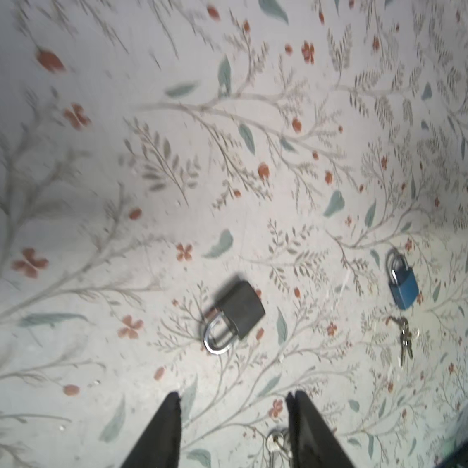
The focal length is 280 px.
[request] Reading the image from right to left, which do you come to first, the blue padlock at x=403, y=285 or the black padlock at x=239, y=313?
(A) the blue padlock
(B) the black padlock
[reply] (A) the blue padlock
[request] Turn this picture upside down. Is the blue padlock at x=403, y=285 then on the right or left of the black padlock at x=239, y=313?
(A) left
(B) right
[reply] (A) left
[request] With two side-by-side cameras at this spot, which would have the smaller pixel offset between views: the blue padlock at x=403, y=285 or the black padlock at x=239, y=313?
(A) the black padlock
(B) the blue padlock
[reply] (B) the blue padlock
[request] Suppose someone insists the blue padlock at x=403, y=285 is not closer to the camera than the black padlock at x=239, y=313. Are they right or wrong?
(A) right
(B) wrong
[reply] (A) right
